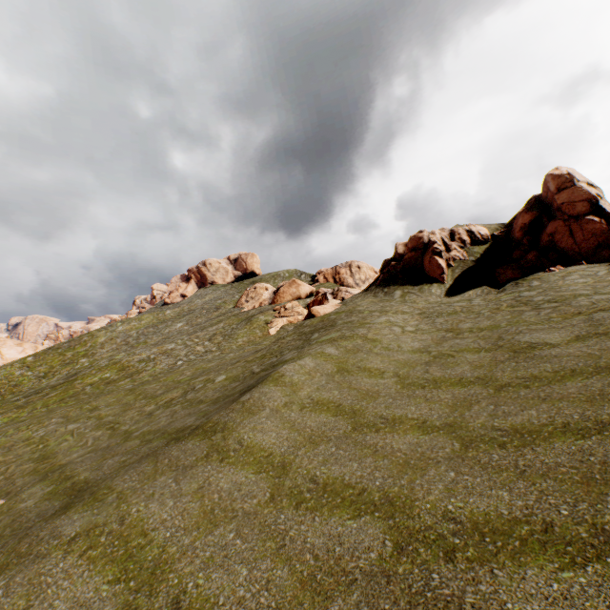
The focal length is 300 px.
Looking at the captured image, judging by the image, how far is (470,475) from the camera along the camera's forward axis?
572 cm

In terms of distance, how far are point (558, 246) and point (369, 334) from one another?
16847mm

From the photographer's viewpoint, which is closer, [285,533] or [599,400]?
[285,533]

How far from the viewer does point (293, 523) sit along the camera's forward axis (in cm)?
568

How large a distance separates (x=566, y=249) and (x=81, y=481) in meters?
30.8

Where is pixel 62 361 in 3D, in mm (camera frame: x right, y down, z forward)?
(-47371, 11075, 59562)

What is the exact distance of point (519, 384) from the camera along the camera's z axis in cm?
885

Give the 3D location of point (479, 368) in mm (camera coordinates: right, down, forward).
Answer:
(6276, 2275, 10945)

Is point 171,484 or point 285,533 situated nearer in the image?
point 285,533

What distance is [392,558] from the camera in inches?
172

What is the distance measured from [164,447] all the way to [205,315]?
218ft

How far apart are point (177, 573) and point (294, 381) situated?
753 centimetres

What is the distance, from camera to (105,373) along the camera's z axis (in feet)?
132

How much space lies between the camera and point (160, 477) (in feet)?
26.9

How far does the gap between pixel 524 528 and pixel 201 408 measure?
1383cm

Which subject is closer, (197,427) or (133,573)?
(133,573)

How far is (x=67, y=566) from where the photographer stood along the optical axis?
19.0ft

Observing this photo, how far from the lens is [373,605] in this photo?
147 inches

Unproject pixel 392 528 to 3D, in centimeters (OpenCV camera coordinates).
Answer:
(141, 360, 492)

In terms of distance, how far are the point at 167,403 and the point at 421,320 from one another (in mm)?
17321

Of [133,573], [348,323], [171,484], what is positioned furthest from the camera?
[348,323]

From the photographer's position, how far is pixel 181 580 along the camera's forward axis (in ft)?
16.4

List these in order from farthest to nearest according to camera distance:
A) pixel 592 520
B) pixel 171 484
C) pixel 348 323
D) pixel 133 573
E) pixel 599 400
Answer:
pixel 348 323
pixel 171 484
pixel 599 400
pixel 133 573
pixel 592 520
